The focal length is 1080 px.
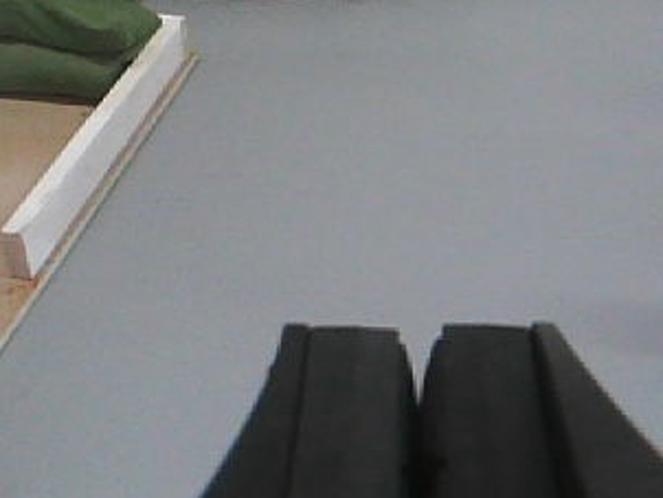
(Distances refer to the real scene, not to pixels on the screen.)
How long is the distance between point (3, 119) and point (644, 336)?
3.607 ft

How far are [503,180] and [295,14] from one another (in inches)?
27.80

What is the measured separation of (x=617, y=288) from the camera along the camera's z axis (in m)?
1.507

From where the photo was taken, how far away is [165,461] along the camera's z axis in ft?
4.267

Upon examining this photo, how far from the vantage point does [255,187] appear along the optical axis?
67.77 inches

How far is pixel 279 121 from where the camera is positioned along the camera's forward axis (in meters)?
1.870

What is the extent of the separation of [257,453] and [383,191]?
1.593m

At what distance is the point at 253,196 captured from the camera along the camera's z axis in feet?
5.579

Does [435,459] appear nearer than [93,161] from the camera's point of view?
Yes

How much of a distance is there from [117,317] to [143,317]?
0.113 feet

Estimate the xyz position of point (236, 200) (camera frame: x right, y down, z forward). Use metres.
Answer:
(-0.147, -0.075, 1.697)

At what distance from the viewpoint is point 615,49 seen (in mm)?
2048

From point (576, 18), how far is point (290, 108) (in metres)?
0.662

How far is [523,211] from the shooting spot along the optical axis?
1652 millimetres

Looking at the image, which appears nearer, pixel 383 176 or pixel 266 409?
pixel 266 409

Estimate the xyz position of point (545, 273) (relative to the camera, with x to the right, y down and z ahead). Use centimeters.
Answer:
(30.2, 3.5, 153.7)

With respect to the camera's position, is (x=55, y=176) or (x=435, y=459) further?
(x=55, y=176)

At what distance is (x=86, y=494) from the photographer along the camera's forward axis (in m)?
1.272

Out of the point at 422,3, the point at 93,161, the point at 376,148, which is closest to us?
the point at 93,161

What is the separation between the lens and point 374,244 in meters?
1.601

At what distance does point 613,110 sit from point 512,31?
338 millimetres

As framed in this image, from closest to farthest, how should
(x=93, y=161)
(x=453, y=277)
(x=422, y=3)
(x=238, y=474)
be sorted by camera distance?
(x=238, y=474)
(x=453, y=277)
(x=93, y=161)
(x=422, y=3)

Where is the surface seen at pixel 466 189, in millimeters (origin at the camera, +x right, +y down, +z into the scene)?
(211, -92, 1702)
